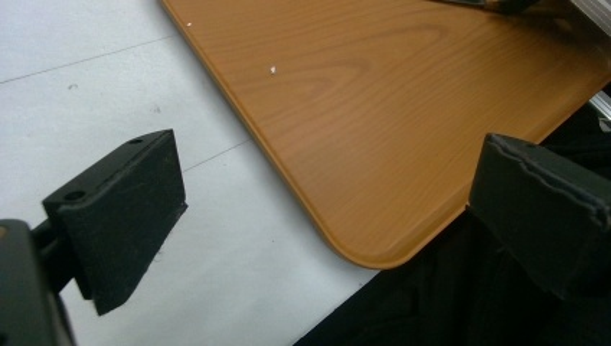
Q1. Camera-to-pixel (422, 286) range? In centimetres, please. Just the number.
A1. 17.7

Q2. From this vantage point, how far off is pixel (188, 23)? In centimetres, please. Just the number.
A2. 21.1

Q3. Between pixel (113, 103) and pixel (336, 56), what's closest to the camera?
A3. pixel (113, 103)

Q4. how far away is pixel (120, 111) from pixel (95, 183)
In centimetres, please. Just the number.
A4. 13.4

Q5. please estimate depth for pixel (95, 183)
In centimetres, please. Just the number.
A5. 6.3

